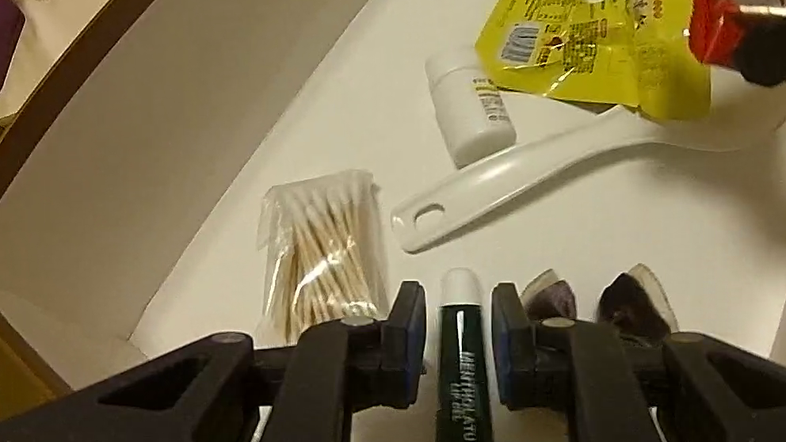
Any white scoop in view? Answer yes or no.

yes

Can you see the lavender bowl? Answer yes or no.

no

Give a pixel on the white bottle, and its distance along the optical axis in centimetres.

x=471, y=108, 23.5 cm

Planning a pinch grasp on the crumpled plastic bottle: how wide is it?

not in this picture

